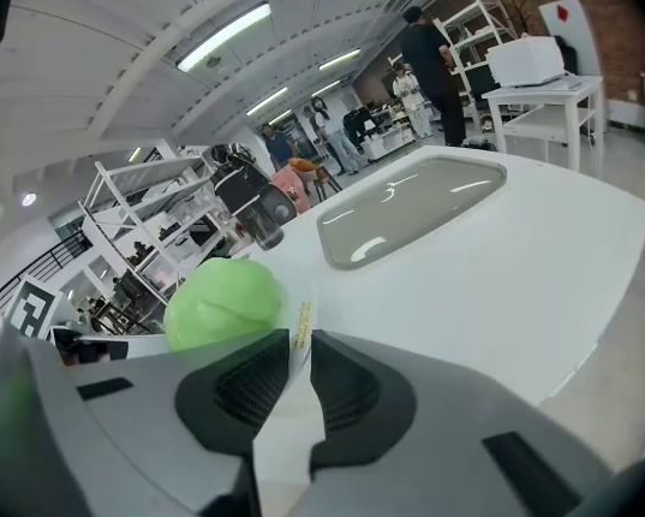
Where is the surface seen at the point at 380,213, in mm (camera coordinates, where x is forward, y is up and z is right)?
(341, 86, 113)

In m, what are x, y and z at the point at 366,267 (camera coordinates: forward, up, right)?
(0.261, -0.013, 0.064)

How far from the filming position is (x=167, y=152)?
227.4 cm

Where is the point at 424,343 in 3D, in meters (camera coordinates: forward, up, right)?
(0.152, -0.079, 0.094)

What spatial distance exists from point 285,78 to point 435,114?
3905 mm

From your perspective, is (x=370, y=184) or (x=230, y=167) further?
(x=370, y=184)

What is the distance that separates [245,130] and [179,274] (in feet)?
16.10

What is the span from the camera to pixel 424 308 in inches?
6.92

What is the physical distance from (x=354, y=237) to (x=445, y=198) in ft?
0.56

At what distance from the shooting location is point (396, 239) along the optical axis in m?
0.27

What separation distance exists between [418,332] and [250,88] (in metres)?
5.07

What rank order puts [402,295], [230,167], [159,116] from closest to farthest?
1. [402,295]
2. [230,167]
3. [159,116]

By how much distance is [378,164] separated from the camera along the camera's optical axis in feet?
9.95

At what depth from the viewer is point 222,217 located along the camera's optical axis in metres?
2.87

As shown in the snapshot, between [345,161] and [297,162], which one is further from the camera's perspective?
[345,161]

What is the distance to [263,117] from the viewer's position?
4.25 meters

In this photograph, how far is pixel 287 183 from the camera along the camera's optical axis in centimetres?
224.4

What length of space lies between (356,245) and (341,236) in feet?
0.18

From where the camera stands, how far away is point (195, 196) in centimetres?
208.4

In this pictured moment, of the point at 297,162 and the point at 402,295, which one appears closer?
the point at 402,295

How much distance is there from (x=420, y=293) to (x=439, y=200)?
0.19m

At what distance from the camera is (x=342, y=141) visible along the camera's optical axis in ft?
9.95

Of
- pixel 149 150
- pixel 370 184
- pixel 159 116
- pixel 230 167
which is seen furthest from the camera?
pixel 149 150
